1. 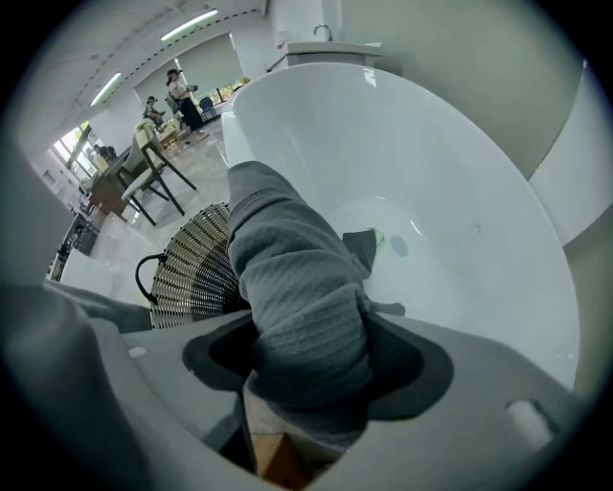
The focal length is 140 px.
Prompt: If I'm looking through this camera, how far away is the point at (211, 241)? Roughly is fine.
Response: roughly 466 millimetres

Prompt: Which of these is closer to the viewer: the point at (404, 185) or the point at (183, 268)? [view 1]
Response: the point at (183, 268)

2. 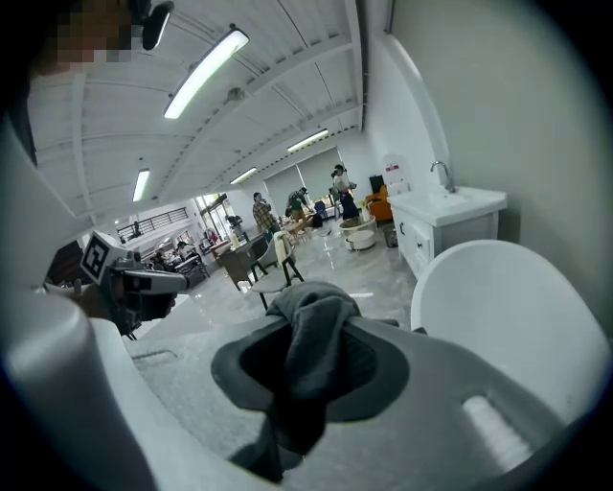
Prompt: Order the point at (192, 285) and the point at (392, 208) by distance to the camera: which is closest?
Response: the point at (392, 208)

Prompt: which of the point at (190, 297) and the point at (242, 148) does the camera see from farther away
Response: the point at (242, 148)

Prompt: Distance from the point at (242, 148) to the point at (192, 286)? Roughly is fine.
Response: roughly 4304 millimetres

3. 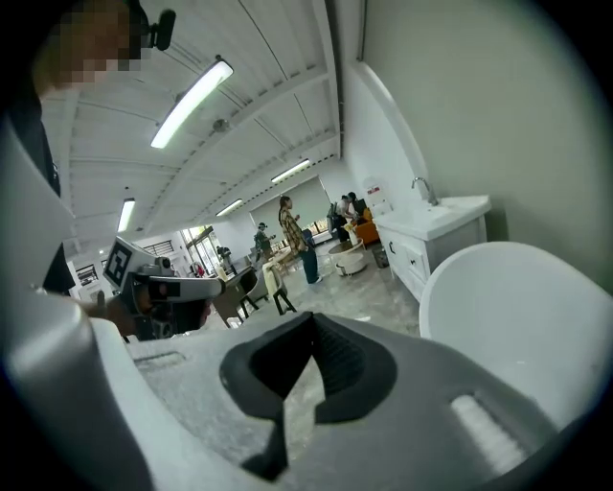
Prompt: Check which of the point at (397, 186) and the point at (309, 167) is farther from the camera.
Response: the point at (309, 167)

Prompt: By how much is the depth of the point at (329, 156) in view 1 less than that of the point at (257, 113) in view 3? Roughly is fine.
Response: 1025 millimetres

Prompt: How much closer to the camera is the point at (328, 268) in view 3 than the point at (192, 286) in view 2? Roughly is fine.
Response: 592 millimetres

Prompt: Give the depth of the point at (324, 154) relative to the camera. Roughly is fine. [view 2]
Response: roughly 4694 millimetres

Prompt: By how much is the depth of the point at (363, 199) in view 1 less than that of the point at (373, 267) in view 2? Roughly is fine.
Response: 1159 millimetres

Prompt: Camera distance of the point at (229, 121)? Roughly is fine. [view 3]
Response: roughly 1614 millimetres

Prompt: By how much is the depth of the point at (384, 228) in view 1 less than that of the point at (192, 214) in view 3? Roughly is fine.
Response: 3343 millimetres

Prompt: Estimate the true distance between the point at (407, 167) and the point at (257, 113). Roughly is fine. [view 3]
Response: roughly 2061 millimetres

